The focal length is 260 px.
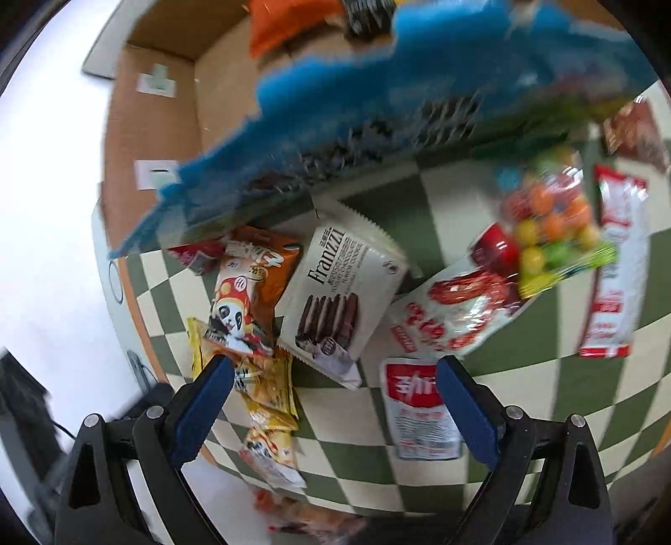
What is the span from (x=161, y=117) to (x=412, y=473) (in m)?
0.43

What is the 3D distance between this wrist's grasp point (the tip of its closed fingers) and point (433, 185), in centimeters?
12.3

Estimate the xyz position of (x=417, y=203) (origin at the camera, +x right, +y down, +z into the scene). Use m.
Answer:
(0.056, -0.054, 0.158)

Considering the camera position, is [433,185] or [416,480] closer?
[433,185]

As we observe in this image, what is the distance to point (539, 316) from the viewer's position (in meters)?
0.14

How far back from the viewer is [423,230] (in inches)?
6.32

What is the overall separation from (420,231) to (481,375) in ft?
0.39

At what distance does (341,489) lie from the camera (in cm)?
26.1

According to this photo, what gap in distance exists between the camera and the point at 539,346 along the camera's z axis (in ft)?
0.47

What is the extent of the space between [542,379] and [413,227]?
15.9 centimetres

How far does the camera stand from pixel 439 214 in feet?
0.50

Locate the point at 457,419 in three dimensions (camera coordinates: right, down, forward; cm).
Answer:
(5.0, 5.3, 8.3)

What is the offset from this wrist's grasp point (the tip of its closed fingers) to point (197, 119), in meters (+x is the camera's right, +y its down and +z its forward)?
(-0.136, -0.203, 0.064)

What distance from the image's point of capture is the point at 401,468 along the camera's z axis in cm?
21.5

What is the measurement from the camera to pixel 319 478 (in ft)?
0.89

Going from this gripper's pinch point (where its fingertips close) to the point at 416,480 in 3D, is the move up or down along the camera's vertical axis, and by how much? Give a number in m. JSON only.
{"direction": "down", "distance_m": 0.176}

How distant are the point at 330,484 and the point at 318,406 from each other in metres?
0.14

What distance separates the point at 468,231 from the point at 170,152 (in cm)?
24.5

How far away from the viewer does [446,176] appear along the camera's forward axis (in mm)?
145

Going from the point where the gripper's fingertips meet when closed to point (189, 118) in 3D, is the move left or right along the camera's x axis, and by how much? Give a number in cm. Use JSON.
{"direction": "left", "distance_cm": 14.2}

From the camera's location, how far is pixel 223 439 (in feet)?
1.14

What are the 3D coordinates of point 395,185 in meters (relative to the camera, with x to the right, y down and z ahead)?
(0.043, -0.067, 0.161)

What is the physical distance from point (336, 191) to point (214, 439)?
1.459 feet

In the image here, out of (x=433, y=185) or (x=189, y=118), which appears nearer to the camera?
(x=433, y=185)
